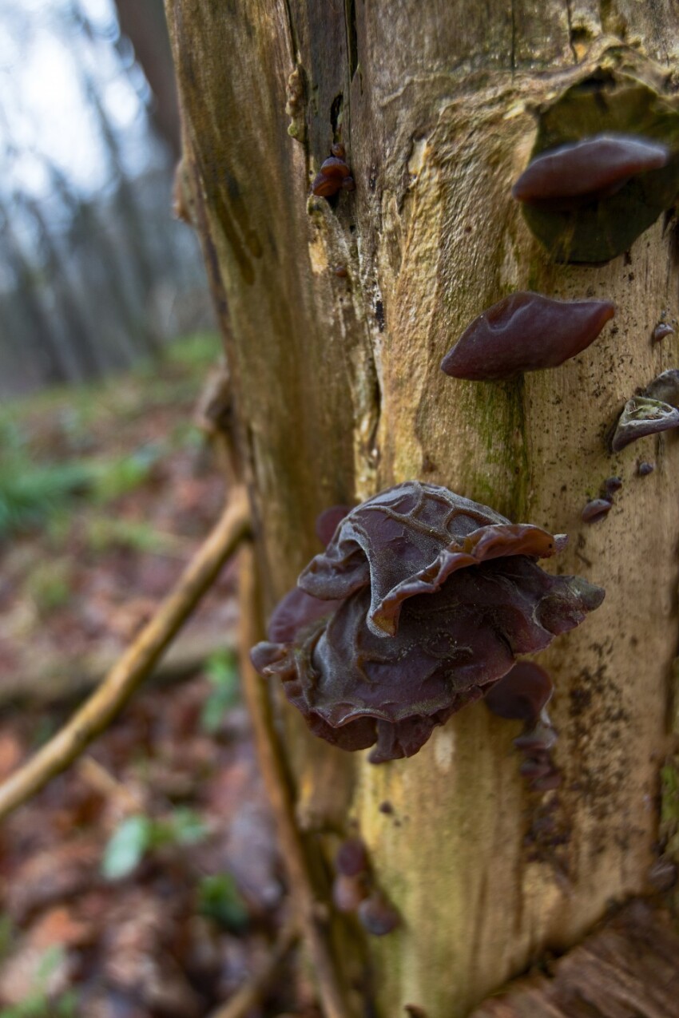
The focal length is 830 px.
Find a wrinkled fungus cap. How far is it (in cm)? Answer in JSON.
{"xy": [416, 616], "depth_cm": 17.7}
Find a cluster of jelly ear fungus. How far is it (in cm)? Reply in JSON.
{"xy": [534, 718], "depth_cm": 21.0}
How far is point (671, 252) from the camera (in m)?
0.19
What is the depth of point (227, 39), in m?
0.20
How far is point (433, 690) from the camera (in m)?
0.17
